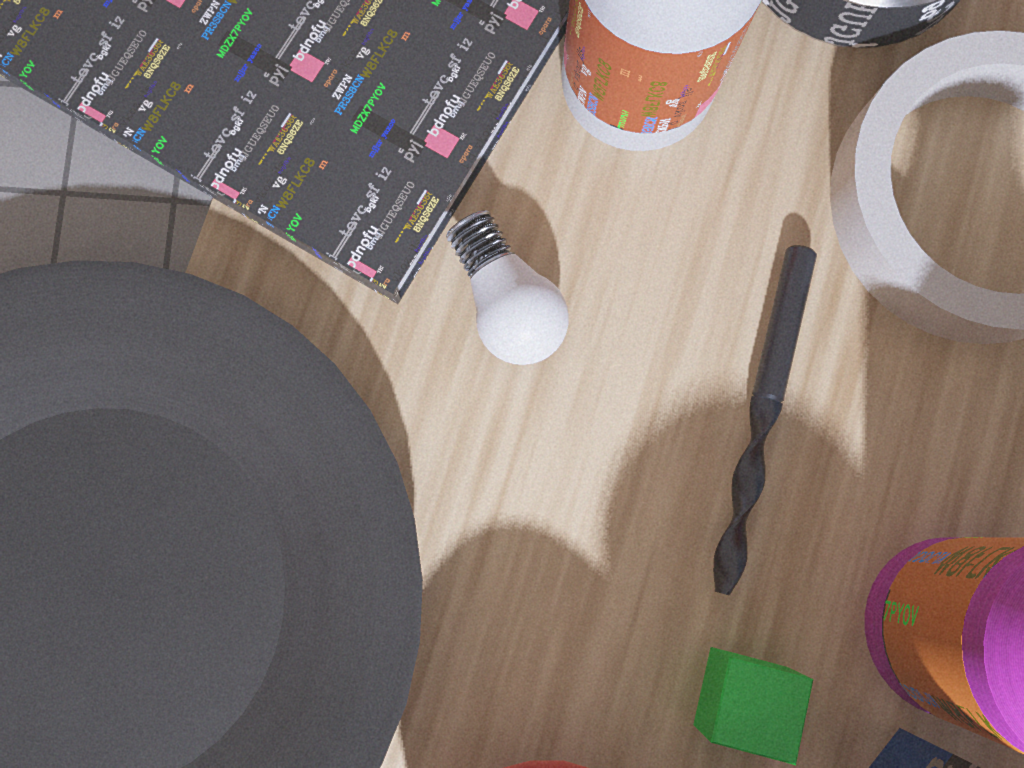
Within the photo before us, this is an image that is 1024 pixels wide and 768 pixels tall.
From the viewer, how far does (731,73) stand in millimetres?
343

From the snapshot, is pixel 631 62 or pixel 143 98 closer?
pixel 631 62

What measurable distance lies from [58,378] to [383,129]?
0.132m

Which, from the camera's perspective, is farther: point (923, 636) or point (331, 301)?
point (331, 301)

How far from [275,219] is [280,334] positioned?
0.039 m

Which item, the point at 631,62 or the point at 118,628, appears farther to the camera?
the point at 118,628

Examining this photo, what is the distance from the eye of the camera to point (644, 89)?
0.292 metres

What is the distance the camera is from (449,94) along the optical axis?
32.4cm

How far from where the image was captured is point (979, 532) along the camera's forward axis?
1.048 ft

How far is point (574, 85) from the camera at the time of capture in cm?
32.0

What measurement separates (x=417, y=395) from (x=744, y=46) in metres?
0.166

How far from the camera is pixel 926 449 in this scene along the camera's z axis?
1.061 ft

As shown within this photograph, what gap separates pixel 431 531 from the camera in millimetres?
318

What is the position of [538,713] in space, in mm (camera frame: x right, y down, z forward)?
(8, 103, 310)

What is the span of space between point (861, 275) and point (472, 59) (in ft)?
0.484

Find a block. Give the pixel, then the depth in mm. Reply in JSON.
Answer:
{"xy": [753, 705], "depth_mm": 284}

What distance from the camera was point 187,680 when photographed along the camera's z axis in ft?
1.007

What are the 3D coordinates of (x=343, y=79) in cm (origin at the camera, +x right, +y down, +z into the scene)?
(-5.5, -10.0, 32.5)
